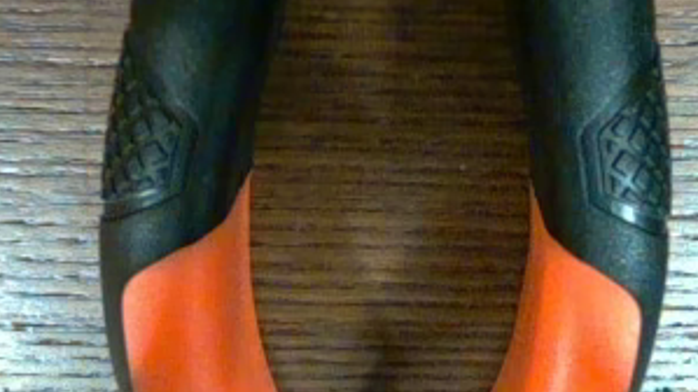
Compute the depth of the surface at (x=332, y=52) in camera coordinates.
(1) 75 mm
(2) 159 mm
(1)
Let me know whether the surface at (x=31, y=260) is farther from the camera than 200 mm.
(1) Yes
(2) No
(2)
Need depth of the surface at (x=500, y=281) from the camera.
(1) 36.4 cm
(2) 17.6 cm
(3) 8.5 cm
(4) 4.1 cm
(3)
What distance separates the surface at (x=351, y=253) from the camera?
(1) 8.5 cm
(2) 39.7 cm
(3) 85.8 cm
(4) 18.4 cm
(1)
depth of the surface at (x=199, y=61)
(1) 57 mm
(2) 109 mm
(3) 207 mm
(1)
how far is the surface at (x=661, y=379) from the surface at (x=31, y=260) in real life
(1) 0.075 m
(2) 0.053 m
(1)
